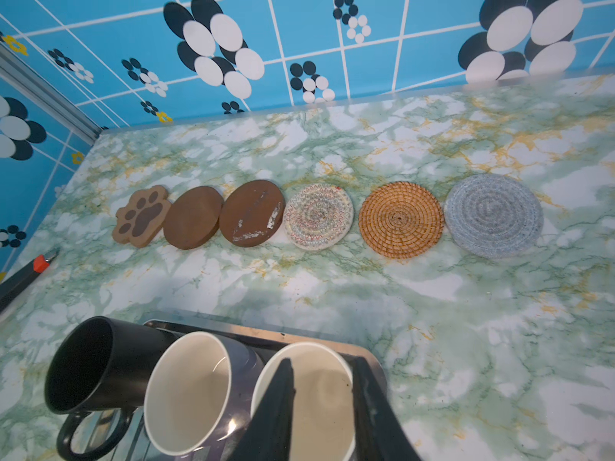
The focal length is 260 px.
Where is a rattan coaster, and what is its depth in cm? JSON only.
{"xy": [402, 219], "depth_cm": 33.7}
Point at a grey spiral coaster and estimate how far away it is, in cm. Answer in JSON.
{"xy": [494, 219], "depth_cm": 30.6}
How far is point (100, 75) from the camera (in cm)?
56.0
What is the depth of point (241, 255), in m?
0.382
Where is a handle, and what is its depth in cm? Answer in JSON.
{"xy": [74, 420], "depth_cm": 24.6}
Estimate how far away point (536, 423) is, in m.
0.225
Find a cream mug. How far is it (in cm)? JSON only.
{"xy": [205, 375], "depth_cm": 29.2}
